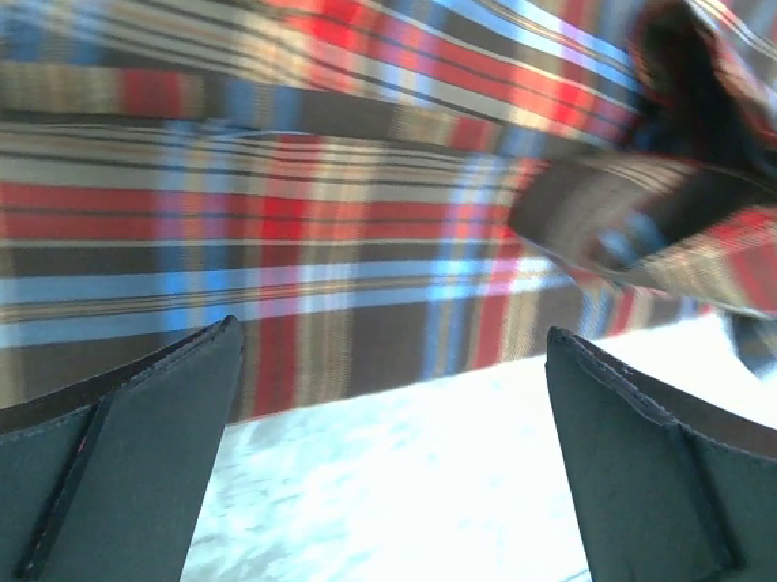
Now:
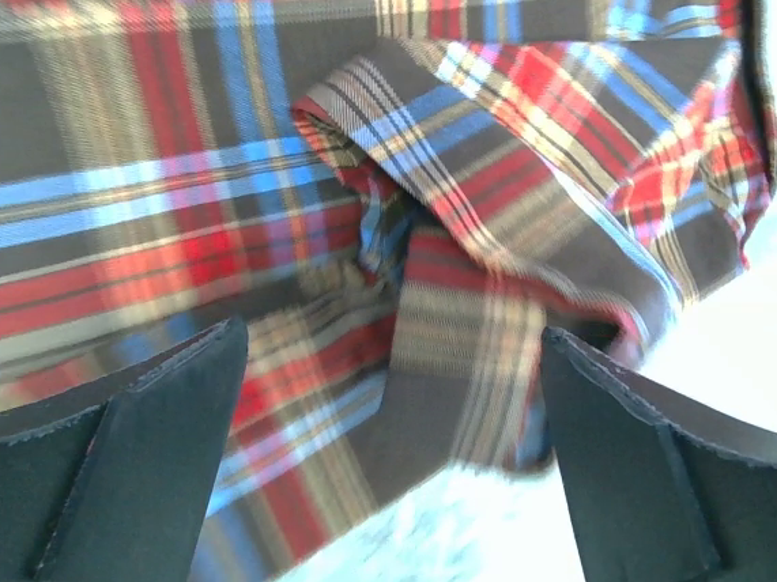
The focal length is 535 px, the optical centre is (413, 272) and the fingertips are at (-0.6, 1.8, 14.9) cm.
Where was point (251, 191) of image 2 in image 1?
[601, 73]
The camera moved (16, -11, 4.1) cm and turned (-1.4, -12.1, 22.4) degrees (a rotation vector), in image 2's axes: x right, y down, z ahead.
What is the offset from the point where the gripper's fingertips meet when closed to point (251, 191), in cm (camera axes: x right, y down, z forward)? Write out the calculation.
Same point in image 1: (601, 73)
Lens distortion: small
Without the rotation = (601, 73) rotated by (1.4, 12.1, -22.4) degrees = (633, -45)
Parallax in x = 633 − 251 = 382 px
Pixels from centre = 633 − 413 = 220 px
Depth = (focal length × move right − pixels from centre × move ahead) ÷ parallax = (535 × 16 − 220 × 4.1) ÷ 382 = (8560 − 902) ÷ 382 = 7658 ÷ 382 = 20.0 cm
Right of the camera = (x − centre x) × depth ÷ focal length = (251 − 413) × 20.0 ÷ 535 = -6.1 cm
Down from the camera = (y − centre y) × depth ÷ focal length = (191 − 272) × 20.0 ÷ 535 = -3.0 cm
From the fingertips = (right, down, depth) − fingertips = (-6.1, -3.0, 20.0) − (-0.6, 1.8, 14.9) = (-5.5, -4.8, 5.1) cm
Would closing now pinch that exact spot? no
